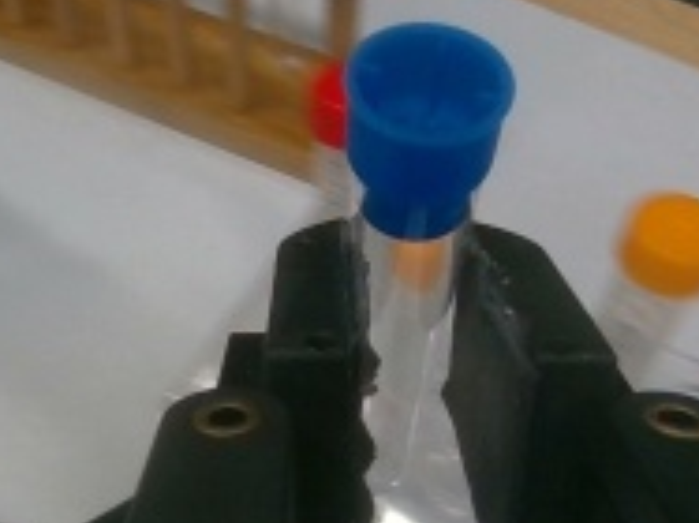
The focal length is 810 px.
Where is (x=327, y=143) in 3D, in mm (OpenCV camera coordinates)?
(-5, -26, 180)

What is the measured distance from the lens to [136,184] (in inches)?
13.06

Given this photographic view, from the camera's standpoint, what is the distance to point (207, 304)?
0.965 ft

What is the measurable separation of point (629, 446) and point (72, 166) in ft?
1.008

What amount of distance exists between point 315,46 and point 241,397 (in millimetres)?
352

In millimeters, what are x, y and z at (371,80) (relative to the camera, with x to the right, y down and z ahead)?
(2, -17, 77)

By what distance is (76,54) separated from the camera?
1.186 ft

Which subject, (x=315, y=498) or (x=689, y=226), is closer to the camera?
(x=315, y=498)

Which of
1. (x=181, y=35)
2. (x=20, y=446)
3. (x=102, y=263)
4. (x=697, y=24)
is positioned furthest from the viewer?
(x=697, y=24)

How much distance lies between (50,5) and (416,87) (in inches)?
14.13

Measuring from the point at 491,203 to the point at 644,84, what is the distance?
124 mm

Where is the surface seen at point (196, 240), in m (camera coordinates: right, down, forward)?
(-0.060, -0.008, 0.315)

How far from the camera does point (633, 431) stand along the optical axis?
0.233 feet

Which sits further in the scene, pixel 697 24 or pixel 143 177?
pixel 697 24

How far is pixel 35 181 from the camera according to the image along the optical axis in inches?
12.98

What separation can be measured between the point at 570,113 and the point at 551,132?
0.018 m

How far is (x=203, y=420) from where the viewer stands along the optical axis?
70 millimetres

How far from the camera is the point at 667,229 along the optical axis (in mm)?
163

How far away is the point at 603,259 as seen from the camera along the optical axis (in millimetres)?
323

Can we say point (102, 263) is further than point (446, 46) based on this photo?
Yes

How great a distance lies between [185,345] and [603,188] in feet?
0.621

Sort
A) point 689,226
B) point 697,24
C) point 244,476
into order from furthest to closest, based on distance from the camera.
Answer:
point 697,24, point 689,226, point 244,476

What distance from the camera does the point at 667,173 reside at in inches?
14.14
